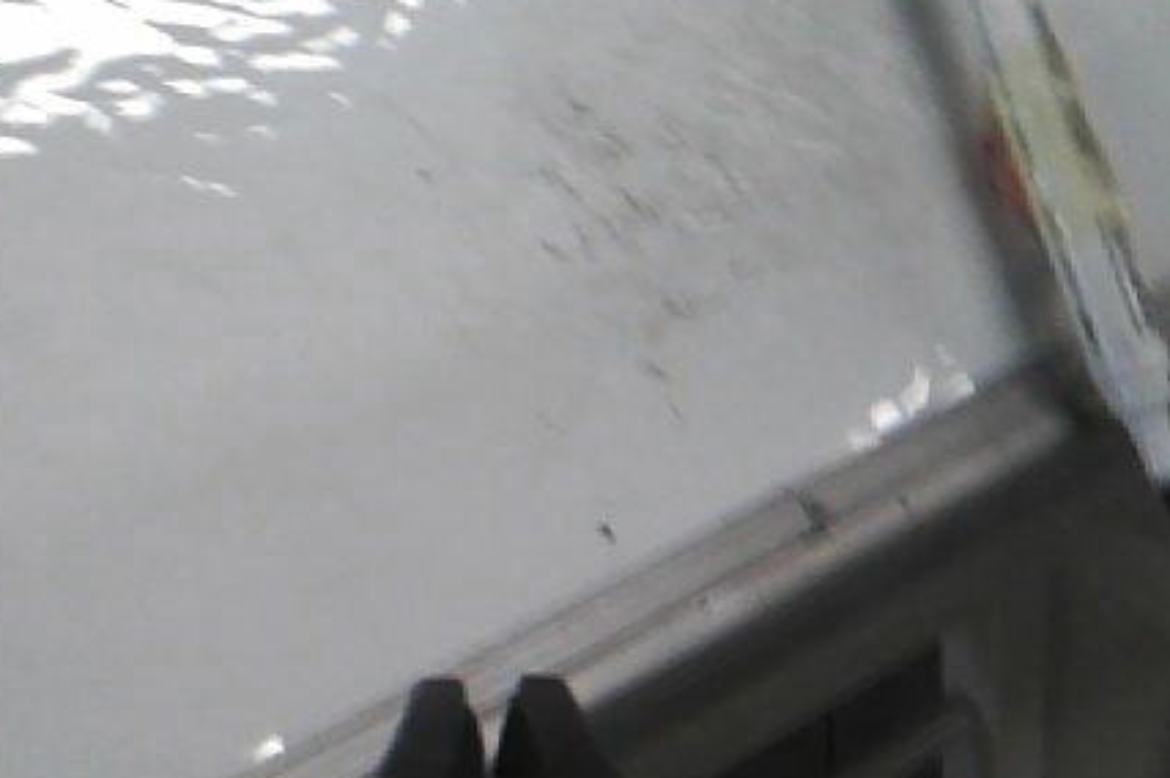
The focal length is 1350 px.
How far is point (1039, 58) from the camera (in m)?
0.286
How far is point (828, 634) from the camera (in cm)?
26.2
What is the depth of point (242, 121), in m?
0.251
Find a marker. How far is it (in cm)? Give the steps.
Pixel: (1048, 149)
Endpoints: (1026, 199), (1111, 168)
Size in the image = √((1111 − 1026)² + (199 − 168)²) = 90 px
Real size ≈ 1.8 cm
Depth = focal length × real size ÷ size in the image = 1350 × 1.8 ÷ 90 = 27.0 cm
